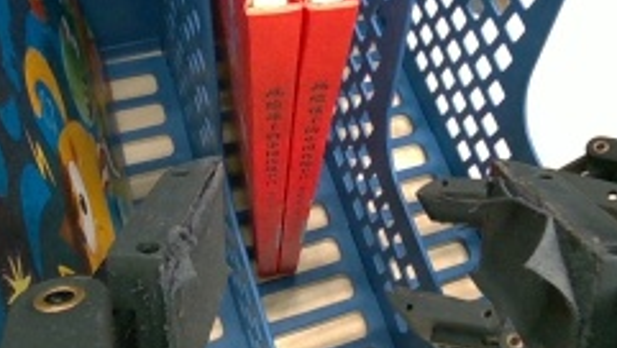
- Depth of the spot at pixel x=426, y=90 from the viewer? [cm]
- 38.6 centimetres
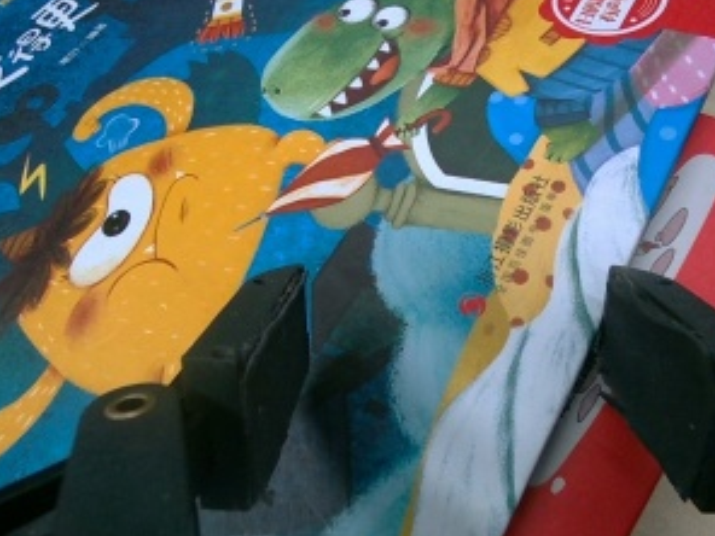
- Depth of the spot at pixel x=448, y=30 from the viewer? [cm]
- 14.6 centimetres
